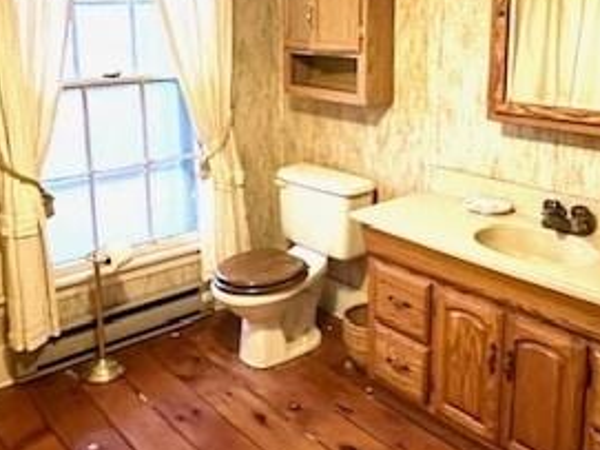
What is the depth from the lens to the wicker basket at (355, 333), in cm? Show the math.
Edges: (360, 303), (363, 371)
Actual size across the view ≈ 30.9 cm
Apparent size = √((363 − 360)² + (371 − 303)²) = 68 px
Focal length ≈ 660 px
Distance from the camera = focal length × actual size ÷ apparent size = 660 × 30.9 ÷ 68 = 299.9 cm
